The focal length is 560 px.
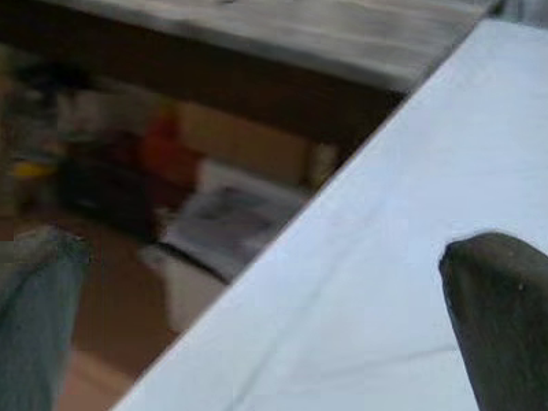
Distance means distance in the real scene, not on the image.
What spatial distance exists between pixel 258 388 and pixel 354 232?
106mm

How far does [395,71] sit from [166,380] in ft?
1.285

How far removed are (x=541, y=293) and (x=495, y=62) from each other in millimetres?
533

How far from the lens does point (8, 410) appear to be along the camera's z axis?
0.066m

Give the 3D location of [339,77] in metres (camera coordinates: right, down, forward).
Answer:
(0.058, -0.115, 0.513)

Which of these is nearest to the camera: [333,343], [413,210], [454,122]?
[333,343]

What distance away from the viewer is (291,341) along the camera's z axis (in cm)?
18.9

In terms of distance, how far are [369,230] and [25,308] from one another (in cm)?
20.4

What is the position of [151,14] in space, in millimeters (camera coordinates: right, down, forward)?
(-125, -194, 569)

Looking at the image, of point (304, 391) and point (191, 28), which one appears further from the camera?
point (191, 28)

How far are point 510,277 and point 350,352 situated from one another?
113 millimetres

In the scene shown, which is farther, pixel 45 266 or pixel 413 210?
pixel 413 210

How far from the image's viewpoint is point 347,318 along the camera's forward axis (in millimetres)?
205

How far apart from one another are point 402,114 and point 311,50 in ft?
0.485

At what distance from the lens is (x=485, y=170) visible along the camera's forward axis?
33.7 cm

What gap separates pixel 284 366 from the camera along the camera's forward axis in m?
0.179

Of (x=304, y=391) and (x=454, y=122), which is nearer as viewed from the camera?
(x=304, y=391)

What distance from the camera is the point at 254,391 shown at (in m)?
0.168

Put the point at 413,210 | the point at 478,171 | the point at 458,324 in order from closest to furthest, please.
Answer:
the point at 458,324
the point at 413,210
the point at 478,171

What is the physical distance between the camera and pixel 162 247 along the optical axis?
1.048 m

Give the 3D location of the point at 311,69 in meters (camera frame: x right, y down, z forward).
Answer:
(0.034, -0.124, 0.520)

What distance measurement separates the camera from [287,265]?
226 mm

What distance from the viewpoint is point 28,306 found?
7.1cm
